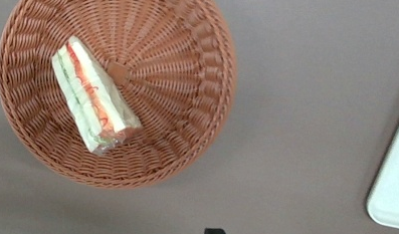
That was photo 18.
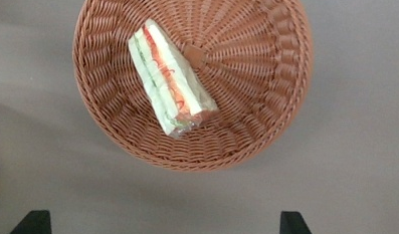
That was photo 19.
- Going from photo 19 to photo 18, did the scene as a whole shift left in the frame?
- Yes.
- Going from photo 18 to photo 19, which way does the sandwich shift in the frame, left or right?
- Right.
